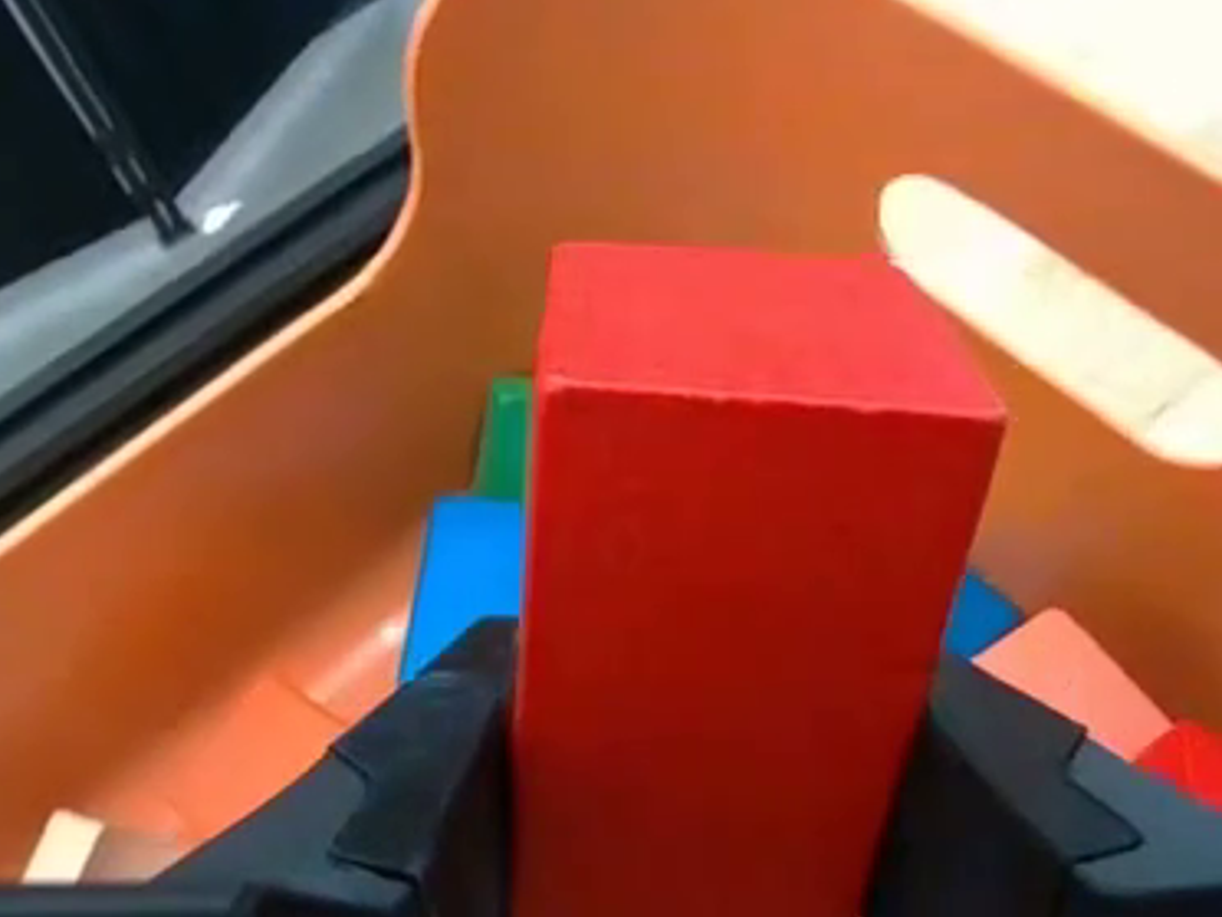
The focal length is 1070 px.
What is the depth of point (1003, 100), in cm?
13.7
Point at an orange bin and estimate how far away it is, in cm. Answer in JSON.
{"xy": [681, 87], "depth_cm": 16.7}
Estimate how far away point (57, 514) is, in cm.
16.9
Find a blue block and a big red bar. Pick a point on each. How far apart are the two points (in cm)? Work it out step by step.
Blue block: pixel (468, 586), depth: about 20.1 cm
Big red bar: pixel (767, 432), depth: about 6.7 cm
Offset in the image plane: about 3.6 cm
Depth offset = 20.1 - 6.7 = 13.4 cm
Total distance = sqrt(offset in the image plane^2 + depth offset^2) = sqrt(3.6^2 + 13.4^2) = 13.9 cm
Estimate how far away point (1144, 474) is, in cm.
15.3
